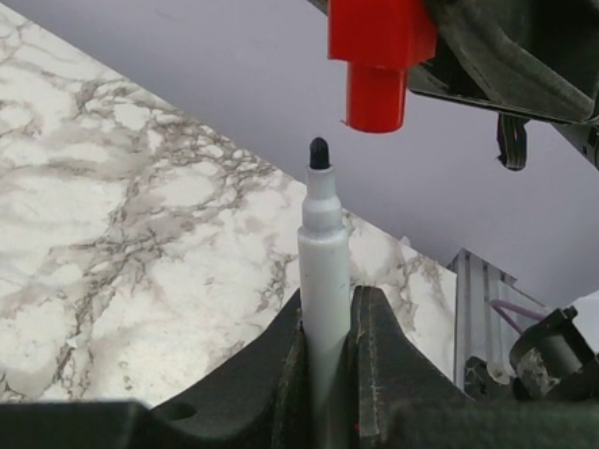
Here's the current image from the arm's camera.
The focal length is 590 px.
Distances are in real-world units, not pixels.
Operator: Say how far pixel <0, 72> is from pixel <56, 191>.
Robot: 18.3cm
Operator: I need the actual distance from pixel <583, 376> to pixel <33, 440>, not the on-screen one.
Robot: 48.1cm
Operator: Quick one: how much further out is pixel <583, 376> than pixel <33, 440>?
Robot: 40.4cm
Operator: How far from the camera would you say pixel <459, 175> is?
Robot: 73.2cm
